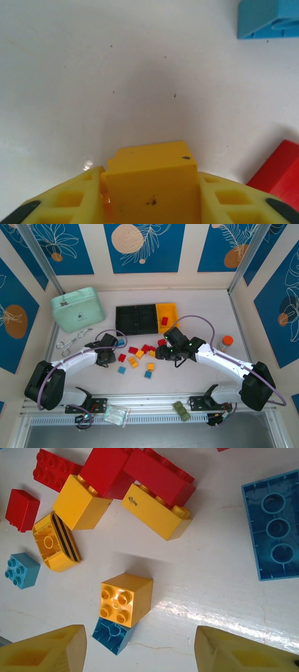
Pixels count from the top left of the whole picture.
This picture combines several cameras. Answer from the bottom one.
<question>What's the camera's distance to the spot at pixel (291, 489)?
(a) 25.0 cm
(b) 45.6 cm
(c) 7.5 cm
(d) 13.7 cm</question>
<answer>(d) 13.7 cm</answer>
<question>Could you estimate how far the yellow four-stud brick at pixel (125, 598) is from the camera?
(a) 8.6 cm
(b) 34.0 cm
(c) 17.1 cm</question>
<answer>(c) 17.1 cm</answer>
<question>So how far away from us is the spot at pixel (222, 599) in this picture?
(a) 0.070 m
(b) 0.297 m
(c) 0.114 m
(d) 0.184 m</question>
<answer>(d) 0.184 m</answer>
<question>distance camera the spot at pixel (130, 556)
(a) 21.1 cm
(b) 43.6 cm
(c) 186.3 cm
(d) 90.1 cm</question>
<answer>(a) 21.1 cm</answer>
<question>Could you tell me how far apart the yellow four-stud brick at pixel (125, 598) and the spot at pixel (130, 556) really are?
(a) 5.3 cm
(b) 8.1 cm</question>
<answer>(a) 5.3 cm</answer>
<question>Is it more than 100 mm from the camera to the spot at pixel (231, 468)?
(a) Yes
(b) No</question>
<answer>(a) Yes</answer>
